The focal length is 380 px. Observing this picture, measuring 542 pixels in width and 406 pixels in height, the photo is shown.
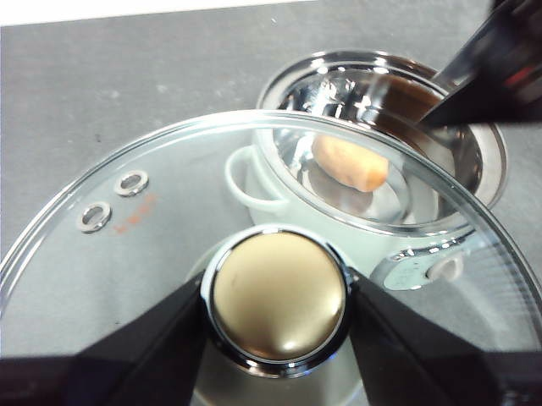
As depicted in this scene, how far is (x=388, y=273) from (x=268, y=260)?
245 millimetres

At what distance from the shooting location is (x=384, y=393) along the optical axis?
0.307 feet

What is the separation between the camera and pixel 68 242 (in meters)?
0.412

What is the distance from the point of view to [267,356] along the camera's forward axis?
0.314 feet

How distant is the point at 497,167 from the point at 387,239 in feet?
0.465

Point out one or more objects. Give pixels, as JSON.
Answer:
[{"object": "domed glass lid", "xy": [169, 221]}]

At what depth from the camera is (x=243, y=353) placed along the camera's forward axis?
96mm

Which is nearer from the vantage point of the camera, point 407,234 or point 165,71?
point 407,234

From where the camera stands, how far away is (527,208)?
49.7 cm

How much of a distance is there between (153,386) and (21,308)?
0.366m

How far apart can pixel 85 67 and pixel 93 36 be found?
78 millimetres

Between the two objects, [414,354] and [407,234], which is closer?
[414,354]

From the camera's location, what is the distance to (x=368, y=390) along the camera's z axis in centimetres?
10.4

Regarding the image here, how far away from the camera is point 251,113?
0.191 m

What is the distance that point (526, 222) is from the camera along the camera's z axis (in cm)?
48.4

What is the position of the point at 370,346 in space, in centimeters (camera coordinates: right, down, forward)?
(2.4, 3.7, 10.0)

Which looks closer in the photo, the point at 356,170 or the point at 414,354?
the point at 414,354

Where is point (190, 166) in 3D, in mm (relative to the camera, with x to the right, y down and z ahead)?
(-109, -47, 480)
